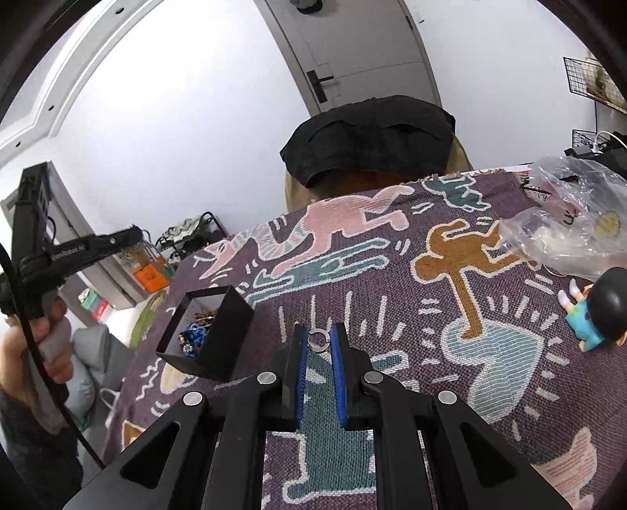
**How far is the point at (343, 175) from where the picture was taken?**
Approximately 24.2 inches.

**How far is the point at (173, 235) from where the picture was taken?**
Approximately 68.7 inches.

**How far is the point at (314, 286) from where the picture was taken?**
Approximately 13.3 inches.

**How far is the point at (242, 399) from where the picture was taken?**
Approximately 2.5 inches.

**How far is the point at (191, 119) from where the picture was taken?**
Approximately 51.8 inches.

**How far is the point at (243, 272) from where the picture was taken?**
Approximately 17.2 inches.

